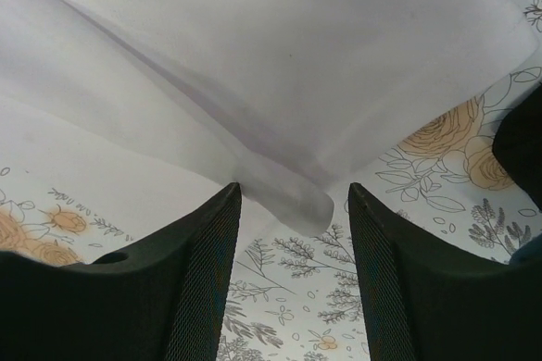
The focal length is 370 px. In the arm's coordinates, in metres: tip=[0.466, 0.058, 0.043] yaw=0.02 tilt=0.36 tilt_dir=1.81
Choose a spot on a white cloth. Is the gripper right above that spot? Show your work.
White cloth: at (262, 53)
Where the gripper would land: (298, 156)
Gap right in the picture ≈ -0.015 m
Gap up in the picture ≈ 0.048 m
Picture right, in the arm's axes = (cos(yaw), sin(yaw)) = (cos(0.02), sin(0.02)) = (1.000, 0.020)
Picture up, in the arm's axes = (-sin(yaw), cos(yaw)) = (-0.020, 1.000)
Move = gap right · picture right + gap up · picture up = -0.015 · (1.000, 0.020) + 0.048 · (-0.020, 1.000) = (-0.016, 0.048) m
New position = tip + move = (0.466, 0.058) + (-0.016, 0.048) = (0.450, 0.106) m
Length of the move = √((-0.016)² + 0.048²) = 0.051 m
Lined up (within 0.02 m)? 0.051 ≥ 0.02, so no
